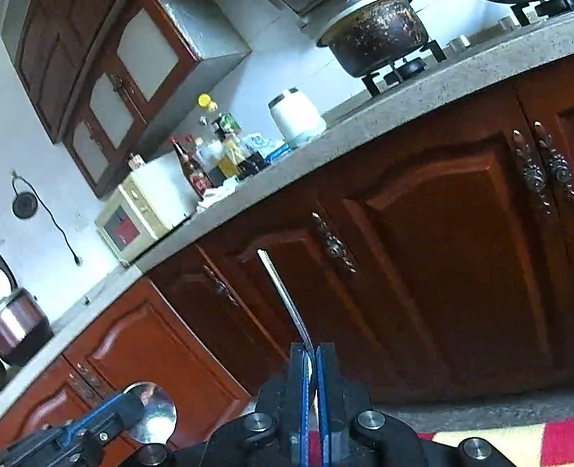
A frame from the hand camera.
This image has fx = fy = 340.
- what's the real distance the surface at <67, 157> to the counter located at <411, 97>
Roughly is fine.
- About 176 cm.
- Camera-to-surface at <71, 205> range? Roughly is fine.
- About 149 cm.
- Is the counter located at <411, 97> more in the foreground than the surface at <367, 146>? Reply YES or NO.
- YES.
- Which of these two is further from the camera: the surface at <67, 157>, the spoon located at <155, 414>?
- The surface at <67, 157>.
- What's the z-distance of the surface at <499, 421> from the camera? Roughly is fine.
- About 62 cm.
- Tell me the distance from the camera to the surface at <530, 460>. Roughly is fine.
- About 15 cm.
